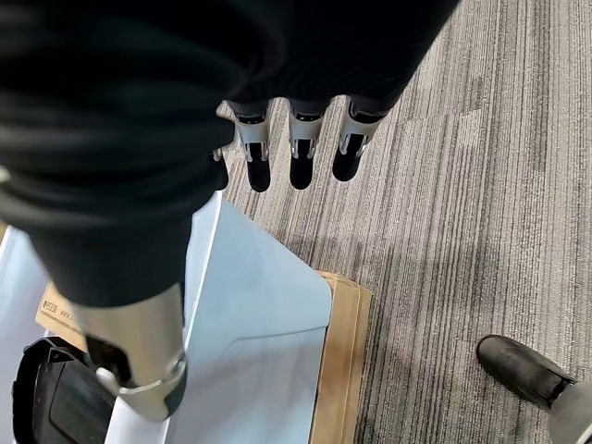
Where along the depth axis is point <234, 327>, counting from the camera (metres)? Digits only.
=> 0.201
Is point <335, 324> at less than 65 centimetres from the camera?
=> Yes
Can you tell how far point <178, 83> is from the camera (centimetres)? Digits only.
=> 4.8
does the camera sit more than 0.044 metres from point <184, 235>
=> Yes
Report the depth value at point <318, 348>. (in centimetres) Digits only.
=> 35.2
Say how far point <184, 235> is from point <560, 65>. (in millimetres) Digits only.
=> 788
